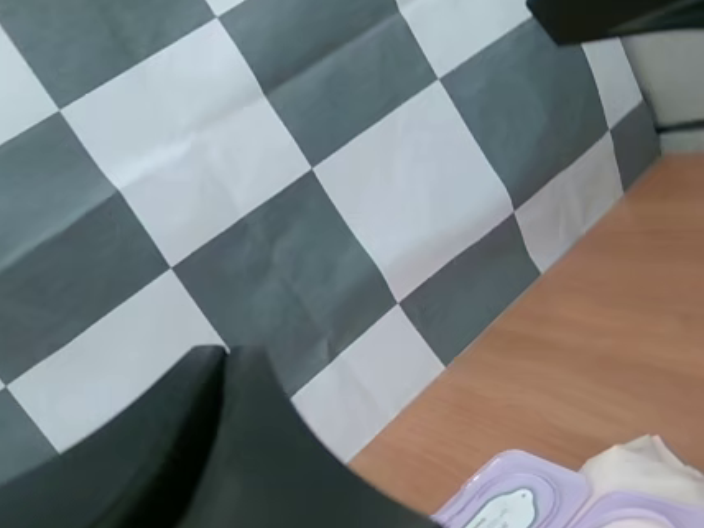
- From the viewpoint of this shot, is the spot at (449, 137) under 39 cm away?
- no
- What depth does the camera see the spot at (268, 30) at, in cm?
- 55.0 cm
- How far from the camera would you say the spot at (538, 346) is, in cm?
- 59.3 cm
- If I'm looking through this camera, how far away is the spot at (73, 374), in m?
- 0.481 m
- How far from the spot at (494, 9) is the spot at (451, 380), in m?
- 0.370 m
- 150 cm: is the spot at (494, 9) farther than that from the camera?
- no
